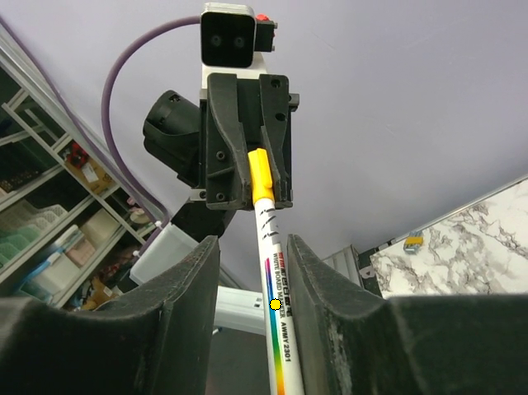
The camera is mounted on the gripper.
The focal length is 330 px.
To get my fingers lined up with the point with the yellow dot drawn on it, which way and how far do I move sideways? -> 0.9cm to the right
